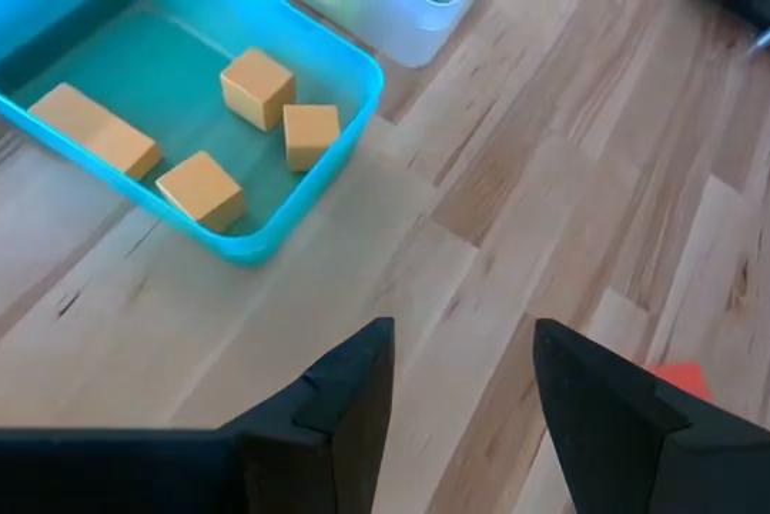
Question: Which side of the image centre has room free of the orange block near column 685, row 376, left or right?
Answer: left

Question: Relative to the orange block near column 685, row 376, does the gripper go away from or toward it when sliding slightly right in the camera's view?
Answer: toward

Question: With x growing to the right, is centre_x minus the teal bin near column 143, row 52's x greater than zero?
Answer: yes

